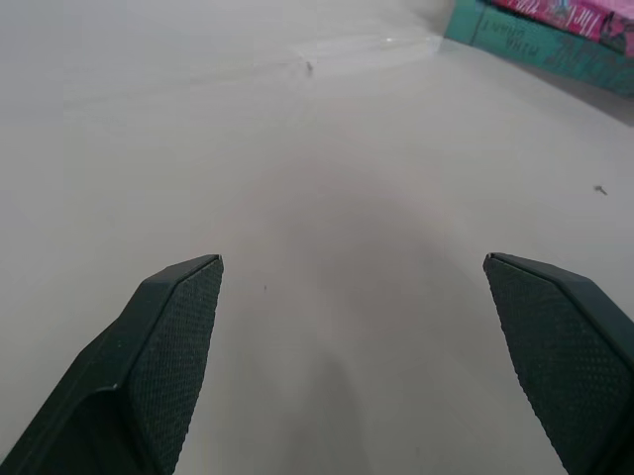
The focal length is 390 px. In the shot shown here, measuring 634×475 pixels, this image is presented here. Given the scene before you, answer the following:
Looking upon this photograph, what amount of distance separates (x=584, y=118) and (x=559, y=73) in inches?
2.93

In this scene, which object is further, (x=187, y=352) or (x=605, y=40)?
(x=605, y=40)

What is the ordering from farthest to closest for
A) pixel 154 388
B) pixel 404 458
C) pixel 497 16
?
pixel 497 16
pixel 404 458
pixel 154 388

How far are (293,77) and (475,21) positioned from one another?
19.8 cm

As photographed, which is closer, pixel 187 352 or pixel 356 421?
pixel 187 352

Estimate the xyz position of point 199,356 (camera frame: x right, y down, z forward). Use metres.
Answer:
(-0.025, 0.025, 0.082)

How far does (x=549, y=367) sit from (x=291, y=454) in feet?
0.220

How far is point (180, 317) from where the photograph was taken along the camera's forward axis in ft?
0.242

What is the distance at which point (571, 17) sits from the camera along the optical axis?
0.307 metres

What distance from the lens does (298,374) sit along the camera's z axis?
118mm

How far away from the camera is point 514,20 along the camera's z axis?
0.322 metres

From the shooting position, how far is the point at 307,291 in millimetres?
138

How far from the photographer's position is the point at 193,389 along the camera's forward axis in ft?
0.256

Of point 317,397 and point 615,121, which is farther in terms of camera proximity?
point 615,121

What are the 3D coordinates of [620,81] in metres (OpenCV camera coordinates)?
(0.247, -0.129, 0.314)

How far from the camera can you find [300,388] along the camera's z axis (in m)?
0.116

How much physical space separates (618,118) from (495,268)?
0.280m

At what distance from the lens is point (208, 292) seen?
91 millimetres

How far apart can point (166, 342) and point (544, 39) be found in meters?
0.381

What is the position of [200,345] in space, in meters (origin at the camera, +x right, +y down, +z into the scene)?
(-0.025, 0.023, 0.083)

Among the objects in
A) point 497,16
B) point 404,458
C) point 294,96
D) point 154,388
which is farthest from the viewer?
point 497,16

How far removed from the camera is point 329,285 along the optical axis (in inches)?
5.56
